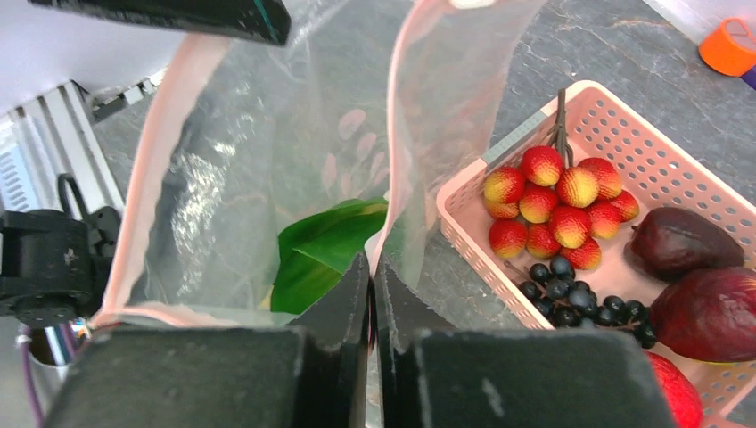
Measured left/right from the fingertips, the pink basket near [665, 178] sits two hundred eighty-four millimetres right.
Depth-wise, along the approach, the pink basket near [665, 178] lies in front of the fingers by one hundred eighty-two millimetres.
